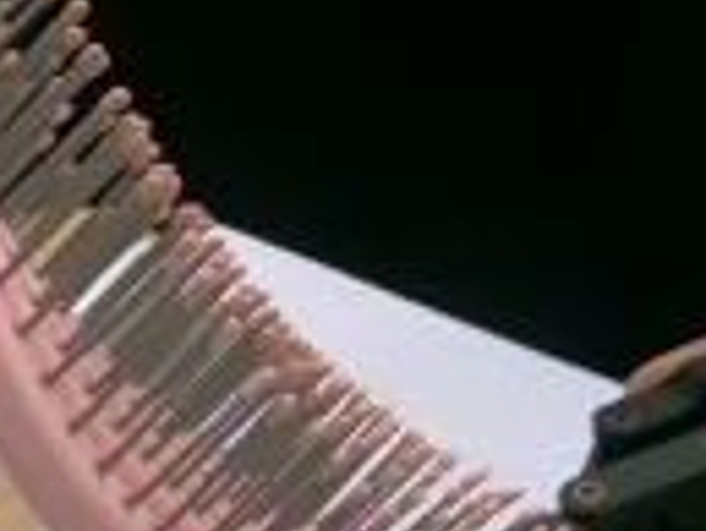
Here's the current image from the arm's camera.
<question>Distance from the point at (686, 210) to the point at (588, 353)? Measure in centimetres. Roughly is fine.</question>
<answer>Approximately 17 cm</answer>
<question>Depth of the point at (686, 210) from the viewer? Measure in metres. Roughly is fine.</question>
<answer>Approximately 1.23 m</answer>
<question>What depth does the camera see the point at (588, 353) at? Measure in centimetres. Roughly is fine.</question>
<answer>Approximately 129 cm</answer>
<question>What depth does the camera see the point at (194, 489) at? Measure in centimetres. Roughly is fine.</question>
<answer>Approximately 13 cm</answer>
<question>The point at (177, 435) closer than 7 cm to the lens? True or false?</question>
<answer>False</answer>
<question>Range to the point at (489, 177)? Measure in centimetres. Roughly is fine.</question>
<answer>Approximately 131 cm</answer>
